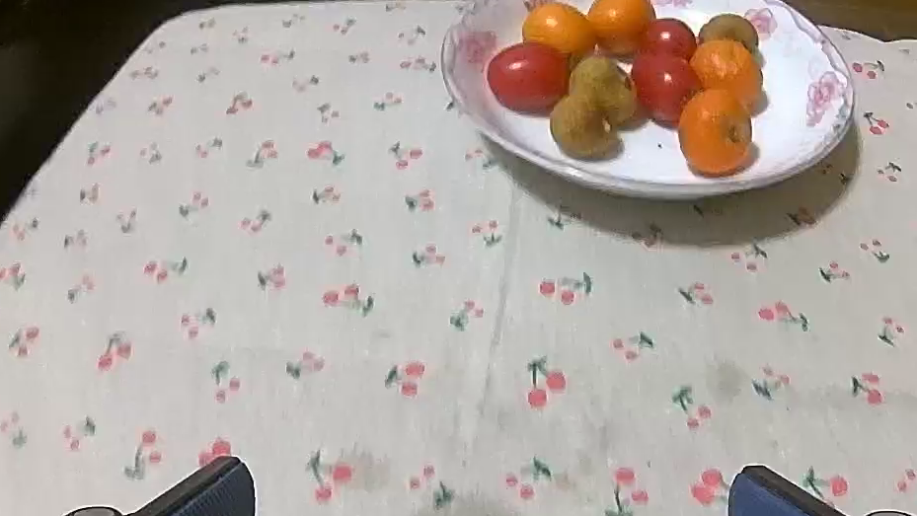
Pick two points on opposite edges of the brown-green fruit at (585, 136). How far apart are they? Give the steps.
Real size ≈ 2.8 cm
Endpoints: (562, 99), (599, 157)
Size in pixels = √((599 − 562)² + (157 − 99)²) = 69 px
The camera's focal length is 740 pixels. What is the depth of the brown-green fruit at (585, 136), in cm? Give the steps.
Depth = focal length × real size / size in pixels = 740 × 2.8 / 69 = 30.0 cm
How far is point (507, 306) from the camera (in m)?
0.27
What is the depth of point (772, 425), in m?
0.23
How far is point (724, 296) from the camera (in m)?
0.27
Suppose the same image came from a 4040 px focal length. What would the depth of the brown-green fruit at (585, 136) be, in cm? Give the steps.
Depth = focal length × real size / size in pixels = 4040 × 2.8 / 69 = 163.9 cm
